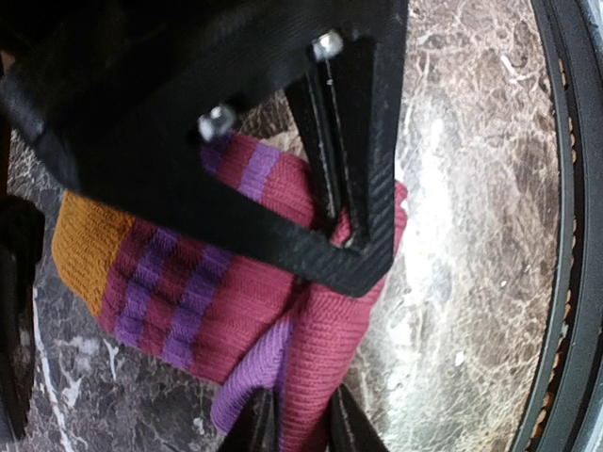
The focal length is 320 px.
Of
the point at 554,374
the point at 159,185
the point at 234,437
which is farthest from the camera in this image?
the point at 554,374

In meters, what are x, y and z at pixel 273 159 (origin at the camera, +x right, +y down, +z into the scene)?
(-0.006, -0.022, 0.101)

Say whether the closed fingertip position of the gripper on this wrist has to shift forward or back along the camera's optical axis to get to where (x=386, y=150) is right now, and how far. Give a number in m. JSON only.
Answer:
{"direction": "back", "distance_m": 0.026}

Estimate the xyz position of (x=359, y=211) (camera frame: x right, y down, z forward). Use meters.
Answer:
(0.015, -0.004, 0.074)

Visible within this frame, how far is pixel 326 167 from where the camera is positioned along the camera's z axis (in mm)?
72

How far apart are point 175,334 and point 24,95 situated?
0.092 metres

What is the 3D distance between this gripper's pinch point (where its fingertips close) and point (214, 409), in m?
0.031

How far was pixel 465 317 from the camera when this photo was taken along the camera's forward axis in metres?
0.107

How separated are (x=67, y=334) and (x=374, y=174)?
142mm

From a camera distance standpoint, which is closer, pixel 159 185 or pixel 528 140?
pixel 159 185

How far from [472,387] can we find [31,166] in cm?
22.7

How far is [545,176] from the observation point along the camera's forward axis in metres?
0.110

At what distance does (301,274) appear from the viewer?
0.069 m

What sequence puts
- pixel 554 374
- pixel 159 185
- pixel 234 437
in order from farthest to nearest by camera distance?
pixel 554 374 > pixel 234 437 > pixel 159 185

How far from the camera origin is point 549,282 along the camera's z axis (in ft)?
0.347

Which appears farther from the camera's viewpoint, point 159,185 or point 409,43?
point 409,43

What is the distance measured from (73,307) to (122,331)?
40 mm

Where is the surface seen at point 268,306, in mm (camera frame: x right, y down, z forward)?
(-8, 25, 101)

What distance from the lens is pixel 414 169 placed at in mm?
114

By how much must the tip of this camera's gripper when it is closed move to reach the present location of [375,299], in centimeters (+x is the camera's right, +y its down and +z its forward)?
(2.2, -3.0, 0.3)

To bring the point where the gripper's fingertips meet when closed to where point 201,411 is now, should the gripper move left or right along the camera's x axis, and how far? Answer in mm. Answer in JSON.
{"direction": "left", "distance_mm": 38}

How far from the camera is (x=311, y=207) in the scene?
97 millimetres

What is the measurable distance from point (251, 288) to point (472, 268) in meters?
0.082

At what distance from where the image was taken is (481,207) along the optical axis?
111 millimetres

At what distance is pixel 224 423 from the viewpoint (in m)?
0.094

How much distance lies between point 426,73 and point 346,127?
0.274 ft

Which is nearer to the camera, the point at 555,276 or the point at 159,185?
the point at 159,185
